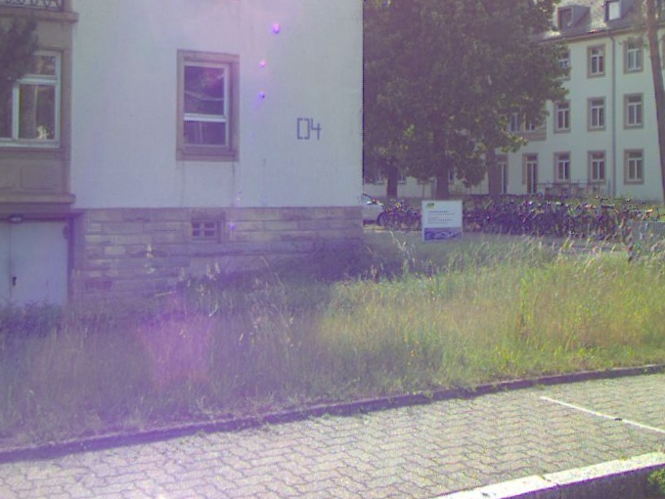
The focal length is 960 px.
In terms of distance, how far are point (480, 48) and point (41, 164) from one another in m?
19.1

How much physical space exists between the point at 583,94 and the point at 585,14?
5589 mm

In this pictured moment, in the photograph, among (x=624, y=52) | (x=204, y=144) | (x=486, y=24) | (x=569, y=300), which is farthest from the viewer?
(x=624, y=52)

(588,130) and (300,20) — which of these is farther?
(588,130)

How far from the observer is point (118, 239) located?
1953 cm

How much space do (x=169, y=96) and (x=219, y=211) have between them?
2.69 m

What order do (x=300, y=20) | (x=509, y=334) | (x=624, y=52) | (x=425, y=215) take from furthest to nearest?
(x=624, y=52) > (x=425, y=215) > (x=300, y=20) > (x=509, y=334)

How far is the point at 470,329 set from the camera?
27.6ft

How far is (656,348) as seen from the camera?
27.5 feet

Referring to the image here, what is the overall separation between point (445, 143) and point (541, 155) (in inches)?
1274

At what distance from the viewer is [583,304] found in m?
8.85

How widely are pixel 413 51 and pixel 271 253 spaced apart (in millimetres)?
15804

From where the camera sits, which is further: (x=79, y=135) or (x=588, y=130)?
(x=588, y=130)

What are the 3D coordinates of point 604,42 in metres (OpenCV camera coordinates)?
(18.22, -13.47, 65.97)

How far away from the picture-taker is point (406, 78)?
34.8 meters

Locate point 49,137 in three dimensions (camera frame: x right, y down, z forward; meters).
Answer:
(-5.64, -2.13, 18.67)

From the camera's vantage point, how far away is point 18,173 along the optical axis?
18.2 meters

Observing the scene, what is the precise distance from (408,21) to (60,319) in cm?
2996

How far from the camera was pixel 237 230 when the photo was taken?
69.3ft

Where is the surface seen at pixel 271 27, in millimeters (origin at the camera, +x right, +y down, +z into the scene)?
(-1397, -4809, 21400)

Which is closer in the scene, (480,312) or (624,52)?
(480,312)

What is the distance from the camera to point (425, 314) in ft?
26.1

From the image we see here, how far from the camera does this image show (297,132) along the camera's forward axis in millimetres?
21983
